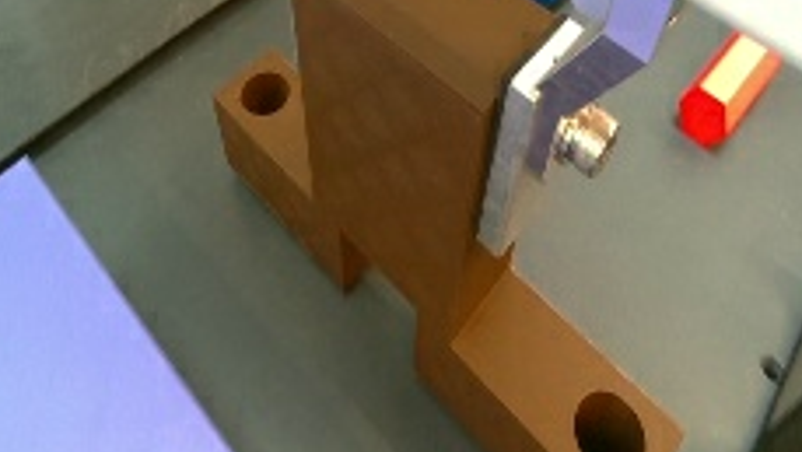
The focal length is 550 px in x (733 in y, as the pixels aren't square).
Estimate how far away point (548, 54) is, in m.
0.119
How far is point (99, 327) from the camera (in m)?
0.141
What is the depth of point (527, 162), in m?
0.126
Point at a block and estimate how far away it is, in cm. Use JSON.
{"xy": [712, 106], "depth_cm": 23.2}
